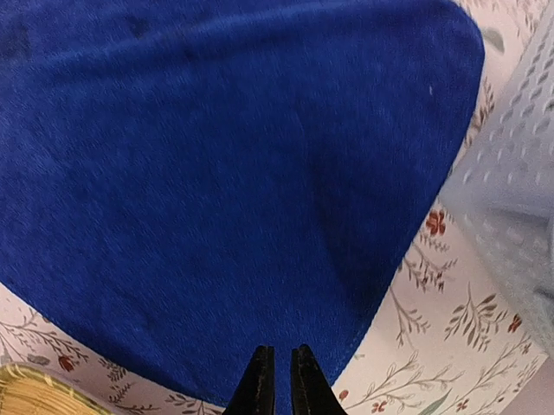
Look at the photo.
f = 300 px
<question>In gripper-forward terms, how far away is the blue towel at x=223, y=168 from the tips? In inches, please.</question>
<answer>2.5 in</answer>
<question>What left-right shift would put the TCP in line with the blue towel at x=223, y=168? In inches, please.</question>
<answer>left by 1.0 in</answer>
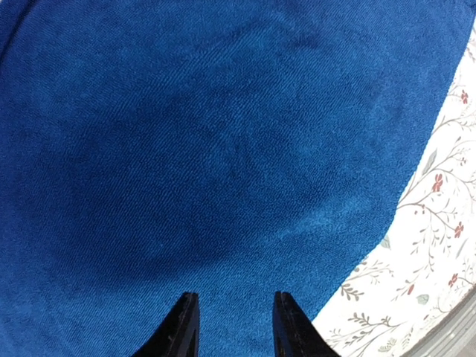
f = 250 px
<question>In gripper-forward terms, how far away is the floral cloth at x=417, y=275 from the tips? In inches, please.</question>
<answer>1.9 in</answer>
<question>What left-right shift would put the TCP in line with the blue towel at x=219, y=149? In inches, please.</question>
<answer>left by 0.3 in</answer>
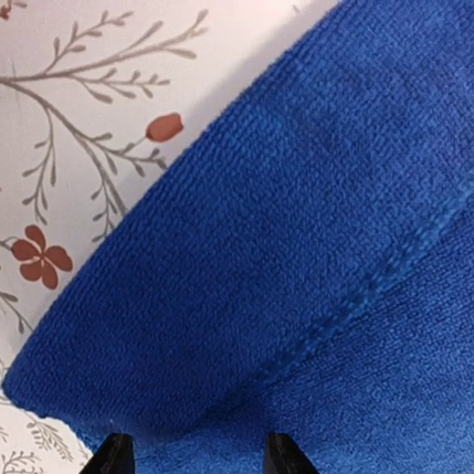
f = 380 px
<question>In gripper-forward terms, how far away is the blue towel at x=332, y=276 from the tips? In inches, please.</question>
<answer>0.2 in</answer>
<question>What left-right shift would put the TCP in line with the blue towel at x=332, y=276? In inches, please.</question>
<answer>right by 1.1 in</answer>
